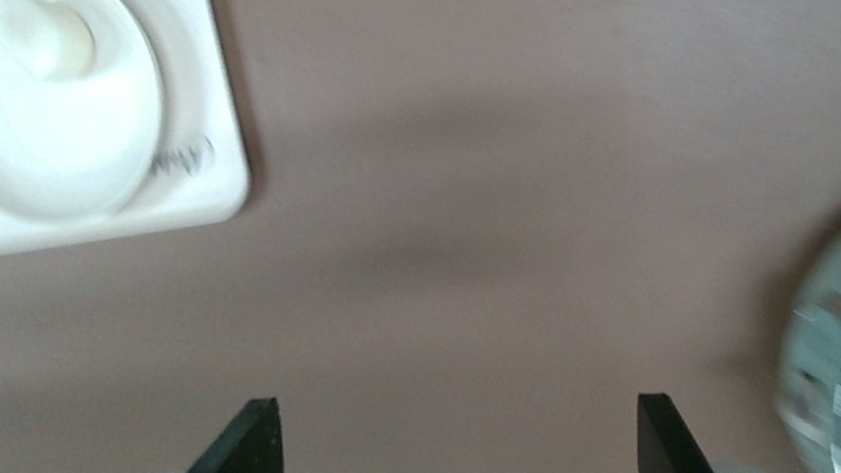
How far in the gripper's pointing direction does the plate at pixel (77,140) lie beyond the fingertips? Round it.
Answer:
About 30 centimetres, forward only.
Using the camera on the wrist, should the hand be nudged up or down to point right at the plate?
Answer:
The gripper should go up.
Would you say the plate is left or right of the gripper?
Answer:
Left!
